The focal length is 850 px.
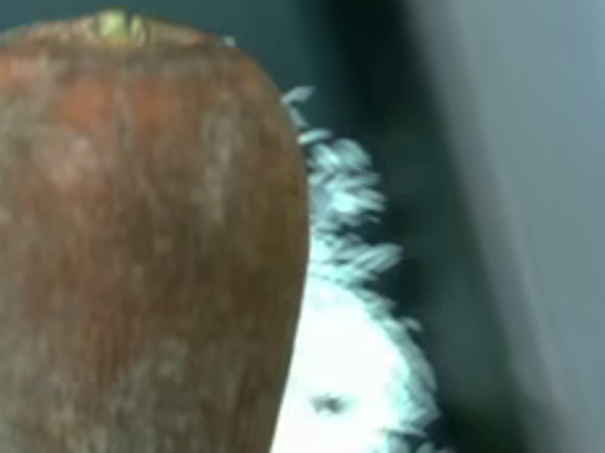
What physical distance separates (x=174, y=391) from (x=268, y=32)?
139 mm

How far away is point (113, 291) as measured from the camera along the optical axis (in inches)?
2.22

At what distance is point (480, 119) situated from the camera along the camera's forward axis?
202 mm

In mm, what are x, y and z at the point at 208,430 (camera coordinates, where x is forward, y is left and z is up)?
(63, 7, -15)

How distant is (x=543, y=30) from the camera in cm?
20.2

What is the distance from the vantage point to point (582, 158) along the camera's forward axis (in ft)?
0.69

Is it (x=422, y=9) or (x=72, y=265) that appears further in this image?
(x=422, y=9)

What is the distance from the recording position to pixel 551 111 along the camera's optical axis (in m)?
0.20

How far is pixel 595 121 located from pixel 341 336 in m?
0.07

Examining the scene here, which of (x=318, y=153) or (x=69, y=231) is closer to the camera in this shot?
(x=69, y=231)

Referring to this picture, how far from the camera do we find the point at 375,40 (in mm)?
193

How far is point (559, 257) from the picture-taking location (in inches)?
8.37

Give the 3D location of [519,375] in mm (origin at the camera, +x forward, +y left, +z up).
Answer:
(215, -50, -36)

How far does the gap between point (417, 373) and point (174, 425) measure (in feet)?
0.51

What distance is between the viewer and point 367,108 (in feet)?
0.64

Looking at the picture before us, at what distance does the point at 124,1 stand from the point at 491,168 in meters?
0.09

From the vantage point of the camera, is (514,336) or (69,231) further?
(514,336)

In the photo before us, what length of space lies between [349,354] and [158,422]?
14.8 cm

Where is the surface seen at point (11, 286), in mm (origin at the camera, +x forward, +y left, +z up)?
(57, 20, -4)

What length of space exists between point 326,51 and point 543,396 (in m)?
0.10

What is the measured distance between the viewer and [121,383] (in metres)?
0.06
